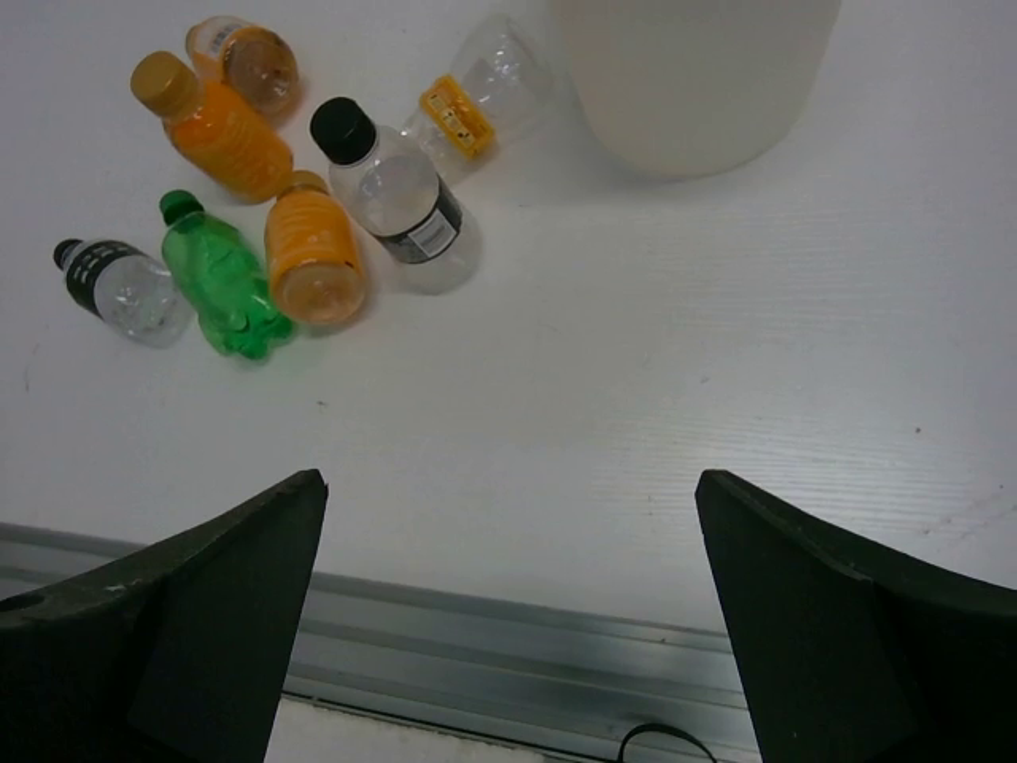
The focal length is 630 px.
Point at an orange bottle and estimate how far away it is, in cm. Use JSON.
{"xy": [315, 271], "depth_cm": 41.0}
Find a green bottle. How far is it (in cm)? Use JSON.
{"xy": [216, 271], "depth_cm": 45.9}
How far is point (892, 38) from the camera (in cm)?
40.6
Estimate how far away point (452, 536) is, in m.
0.404
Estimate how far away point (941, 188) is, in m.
0.375
